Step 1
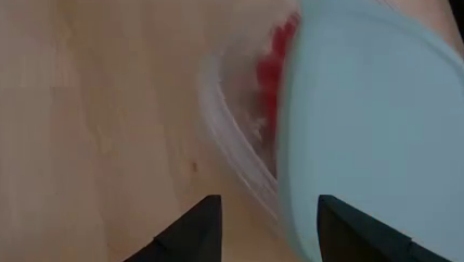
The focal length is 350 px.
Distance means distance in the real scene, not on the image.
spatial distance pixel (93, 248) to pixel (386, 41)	19.8 cm
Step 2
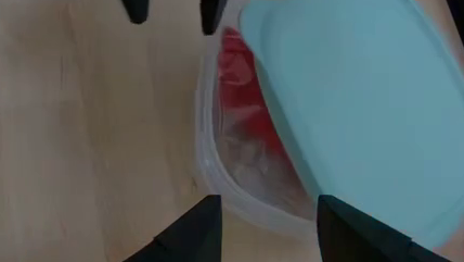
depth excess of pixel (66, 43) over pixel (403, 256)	15.0 cm
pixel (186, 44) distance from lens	24.7 cm
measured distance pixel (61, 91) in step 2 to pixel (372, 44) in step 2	17.8 cm
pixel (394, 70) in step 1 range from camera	20.2 cm
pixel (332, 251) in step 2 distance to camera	8.9 cm
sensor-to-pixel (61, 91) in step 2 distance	20.6 cm
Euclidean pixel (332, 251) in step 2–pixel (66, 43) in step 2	19.7 cm
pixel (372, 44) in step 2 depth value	19.5 cm
